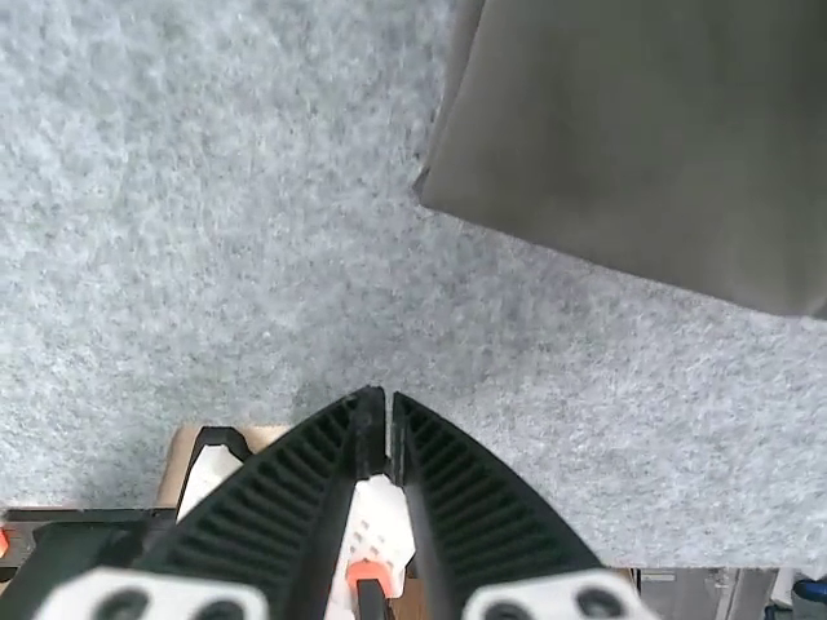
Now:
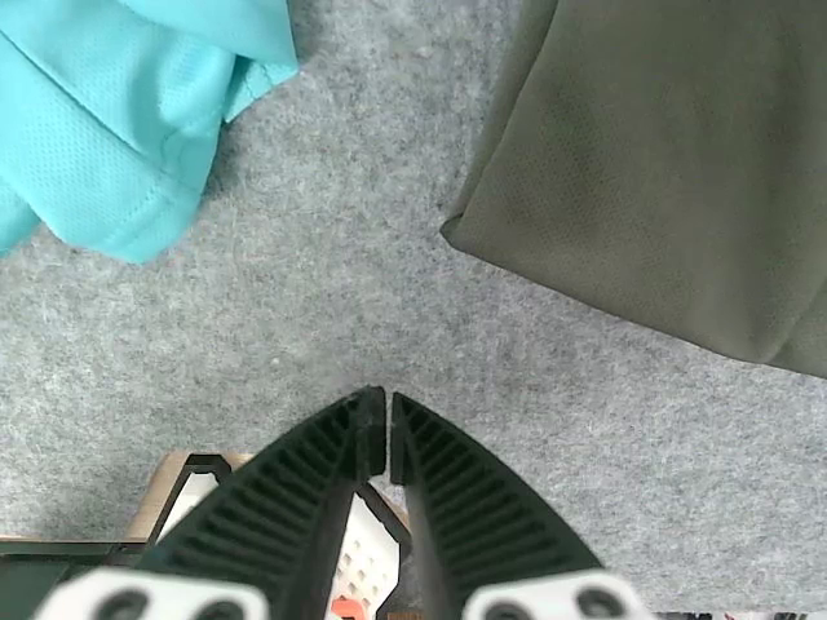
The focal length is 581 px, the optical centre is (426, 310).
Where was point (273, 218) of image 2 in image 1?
[239, 185]
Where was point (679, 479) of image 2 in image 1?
[719, 436]
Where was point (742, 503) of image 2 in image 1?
[794, 458]
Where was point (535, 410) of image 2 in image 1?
[549, 370]
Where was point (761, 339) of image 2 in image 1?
[801, 291]
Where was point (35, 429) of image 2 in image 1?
[53, 409]
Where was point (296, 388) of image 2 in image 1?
[292, 360]
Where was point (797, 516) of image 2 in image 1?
out of view
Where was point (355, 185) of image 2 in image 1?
[321, 140]
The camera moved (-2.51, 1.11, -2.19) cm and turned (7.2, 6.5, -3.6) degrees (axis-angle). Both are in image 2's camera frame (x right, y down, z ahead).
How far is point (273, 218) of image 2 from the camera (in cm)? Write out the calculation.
Same point in image 1: (239, 185)
Lens distortion: small
Corrected for the turn = (239, 185) rotated by (-7.2, -6.5, 3.6) degrees = (174, 242)
Disparity in x = 174 − 273 = -99 px
Pixels from centre = 174 − 426 = -252 px
Depth = (focal length × move right − pixels from centre × move ahead) ÷ disparity = (581 × (-2.51) − (-252) × (-2.19)) ÷ (-99) = (-1458.31 − 551.88) ÷ (-99) = -2010.19 ÷ (-99) = 20.3 cm
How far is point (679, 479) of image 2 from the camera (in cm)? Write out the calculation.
Same point in image 1: (719, 436)
Lens distortion: small
Corrected for the turn = (719, 436) rotated by (-7.2, -6.5, 3.6) degrees = (639, 523)
Disparity in y = 523 − 479 = 44 px
Pixels from centre = 523 − 310 = 213 px
Depth = (focal length × move down − pixels from centre × move ahead) ÷ disparity = (581 × 1.11 − 213 × (-2.19)) ÷ 44 = (644.91 − (-466.47)) ÷ 44 = 1111.38 ÷ 44 = 25.3 cm
